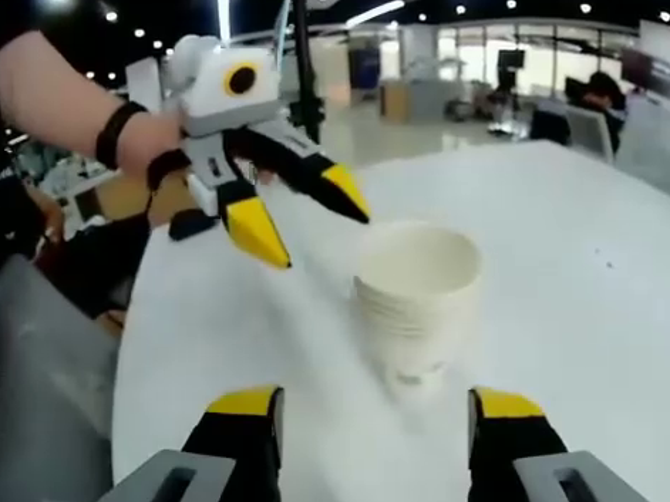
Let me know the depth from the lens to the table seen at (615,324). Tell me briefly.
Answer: It's about 204 millimetres away.
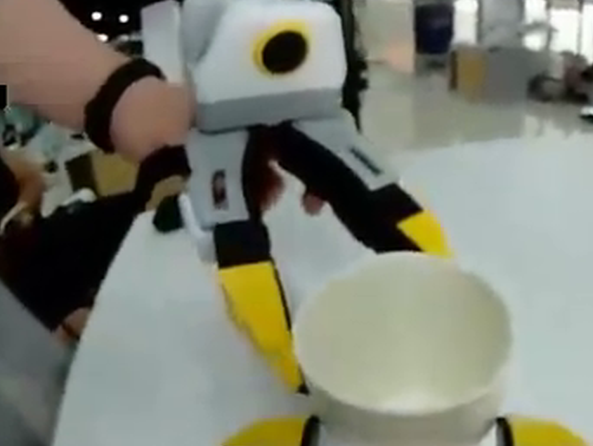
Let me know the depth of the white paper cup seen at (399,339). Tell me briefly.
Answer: It's about 116 millimetres away.
